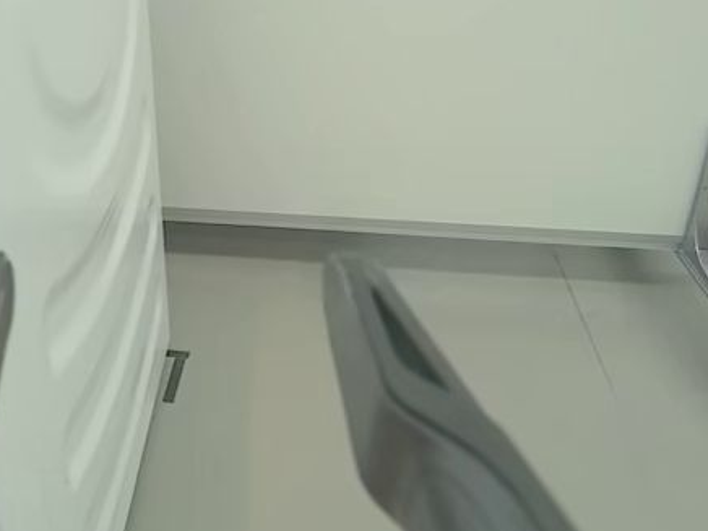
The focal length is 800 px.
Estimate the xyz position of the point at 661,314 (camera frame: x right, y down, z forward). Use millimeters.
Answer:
(332, 55, 1011)

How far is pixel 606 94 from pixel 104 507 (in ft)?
2.15

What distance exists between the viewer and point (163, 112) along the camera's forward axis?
2.915ft

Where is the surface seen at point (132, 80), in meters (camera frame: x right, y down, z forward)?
(-0.181, -0.154, 0.636)

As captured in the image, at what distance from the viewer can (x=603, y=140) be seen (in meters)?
0.93

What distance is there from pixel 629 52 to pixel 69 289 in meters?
0.65

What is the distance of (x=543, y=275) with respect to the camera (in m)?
1.07

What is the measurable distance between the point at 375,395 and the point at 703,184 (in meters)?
0.95

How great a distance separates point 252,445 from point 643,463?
1.148 feet

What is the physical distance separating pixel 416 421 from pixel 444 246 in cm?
103.2

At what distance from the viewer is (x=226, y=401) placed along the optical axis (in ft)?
2.66

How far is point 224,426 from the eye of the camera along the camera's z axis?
0.78 metres

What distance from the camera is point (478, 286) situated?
1038mm

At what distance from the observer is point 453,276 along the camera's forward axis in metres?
1.05

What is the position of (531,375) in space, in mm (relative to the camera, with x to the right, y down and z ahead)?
(174, 114, 896)

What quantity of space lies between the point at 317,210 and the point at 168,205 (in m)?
0.18

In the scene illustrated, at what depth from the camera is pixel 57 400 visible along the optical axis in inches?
17.02

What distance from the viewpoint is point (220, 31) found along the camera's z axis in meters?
0.84
